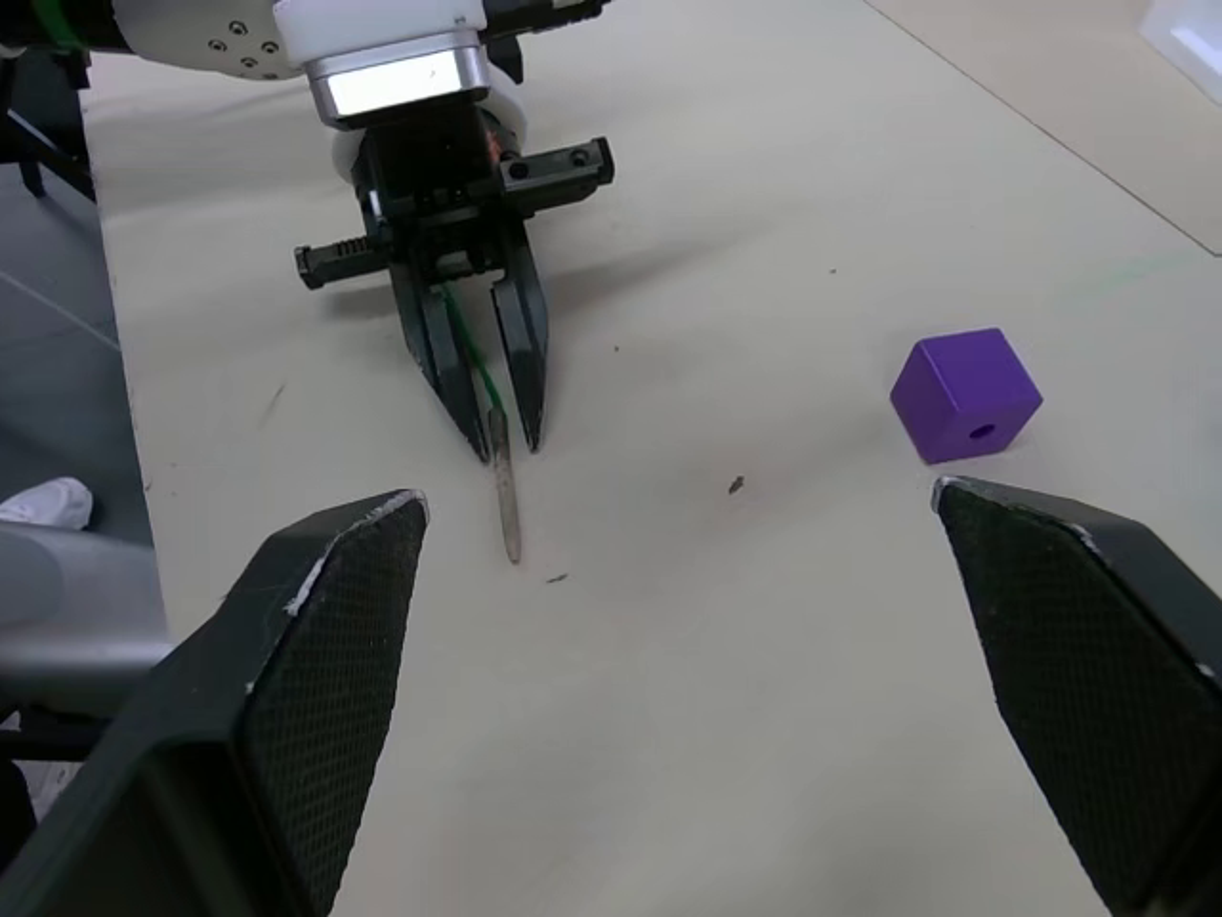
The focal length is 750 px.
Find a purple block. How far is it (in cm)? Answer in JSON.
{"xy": [963, 394], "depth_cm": 21.5}
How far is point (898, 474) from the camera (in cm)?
23.3
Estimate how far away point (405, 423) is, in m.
0.24
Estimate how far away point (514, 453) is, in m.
0.24
